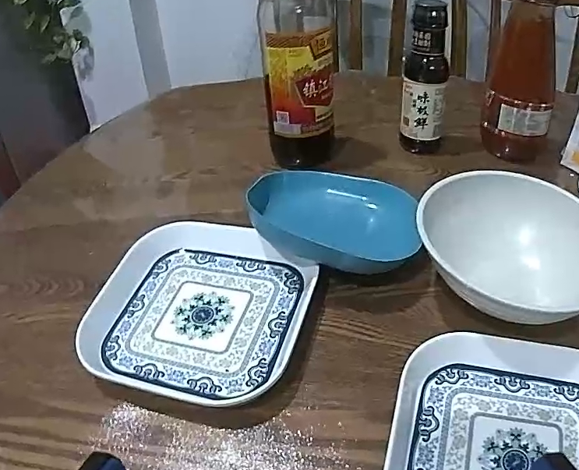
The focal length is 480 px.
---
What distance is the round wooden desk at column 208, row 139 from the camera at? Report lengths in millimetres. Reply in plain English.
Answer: 528mm, roughly.
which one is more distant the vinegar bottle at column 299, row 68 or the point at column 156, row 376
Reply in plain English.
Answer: The vinegar bottle at column 299, row 68 is further.
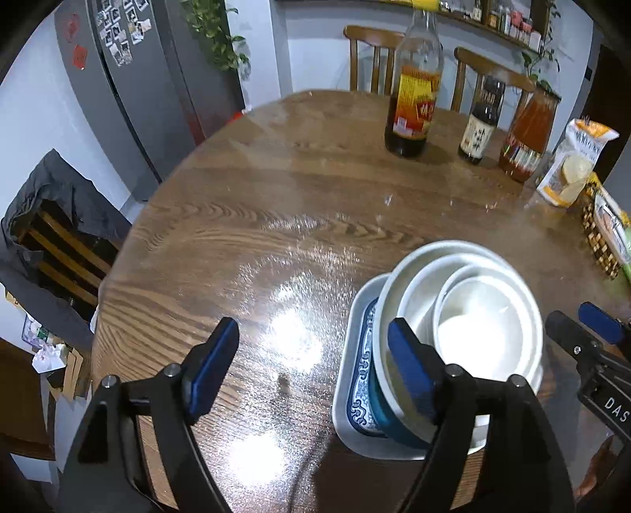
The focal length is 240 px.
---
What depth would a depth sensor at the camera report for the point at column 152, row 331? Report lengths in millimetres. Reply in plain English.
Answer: The depth is 196mm.
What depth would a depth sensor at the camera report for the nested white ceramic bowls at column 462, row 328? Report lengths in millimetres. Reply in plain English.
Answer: The depth is 146mm.
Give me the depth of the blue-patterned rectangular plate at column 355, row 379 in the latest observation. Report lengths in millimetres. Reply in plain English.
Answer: Roughly 158mm from the viewpoint.
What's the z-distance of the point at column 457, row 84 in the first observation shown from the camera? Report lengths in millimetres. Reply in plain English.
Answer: About 618mm from the camera.
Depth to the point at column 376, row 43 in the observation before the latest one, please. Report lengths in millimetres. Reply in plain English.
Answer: 1317mm.
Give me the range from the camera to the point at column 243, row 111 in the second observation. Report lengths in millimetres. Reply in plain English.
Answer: It's about 1173mm away.
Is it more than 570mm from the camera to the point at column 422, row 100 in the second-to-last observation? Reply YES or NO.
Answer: NO
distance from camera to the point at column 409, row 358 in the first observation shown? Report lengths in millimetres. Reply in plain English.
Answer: Depth: 253mm.
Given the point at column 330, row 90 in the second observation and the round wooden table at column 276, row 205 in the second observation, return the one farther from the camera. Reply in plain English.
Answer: The point at column 330, row 90 in the second observation is the more distant one.
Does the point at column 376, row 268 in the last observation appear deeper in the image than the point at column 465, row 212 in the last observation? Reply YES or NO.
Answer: NO
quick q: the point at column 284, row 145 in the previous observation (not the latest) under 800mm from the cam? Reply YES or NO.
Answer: YES
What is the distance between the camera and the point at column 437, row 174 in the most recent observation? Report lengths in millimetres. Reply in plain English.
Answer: I'd say 296mm.
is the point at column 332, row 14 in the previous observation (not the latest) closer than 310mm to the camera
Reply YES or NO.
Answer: NO
